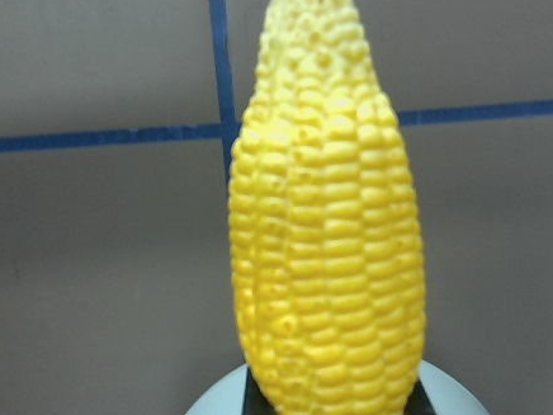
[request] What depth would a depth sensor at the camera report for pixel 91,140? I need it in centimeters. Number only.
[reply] 37.5
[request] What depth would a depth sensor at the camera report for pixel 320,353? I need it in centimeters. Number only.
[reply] 13.0
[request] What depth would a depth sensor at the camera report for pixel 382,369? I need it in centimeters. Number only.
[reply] 13.2
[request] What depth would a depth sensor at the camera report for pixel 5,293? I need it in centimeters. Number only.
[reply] 40.6
